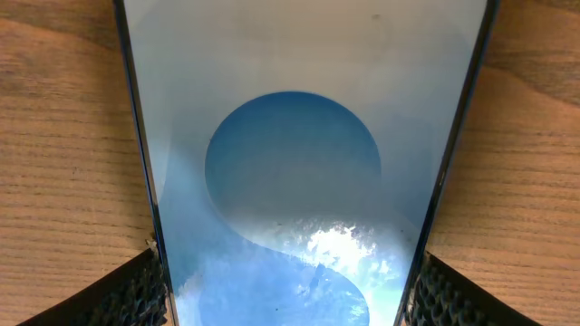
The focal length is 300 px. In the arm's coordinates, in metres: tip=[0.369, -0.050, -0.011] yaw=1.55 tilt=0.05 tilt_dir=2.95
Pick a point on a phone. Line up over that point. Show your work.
Phone: pixel (301, 94)
Where the gripper would land: (289, 267)
Gap right in the image ~ 0.003 m
Gap up in the image ~ 0.057 m
Image right, in the arm's axes = (cos(yaw), sin(yaw)) = (cos(1.55), sin(1.55)) = (0.021, 1.000)
Image up, in the arm's axes = (-sin(yaw), cos(yaw)) = (-1.000, 0.021)
Move = gap right * image right + gap up * image up = 0.003 * (0.021, 1.000) + 0.057 * (-1.000, 0.021) = (-0.057, 0.004) m
Target = tip + move = (0.369, -0.050) + (-0.057, 0.004) = (0.312, -0.046) m
Length of the move = sqrt((-0.057)**2 + 0.004**2) = 0.057 m
Lined up before moving (within 0.02 m)? 0.057 >= 0.02, so no
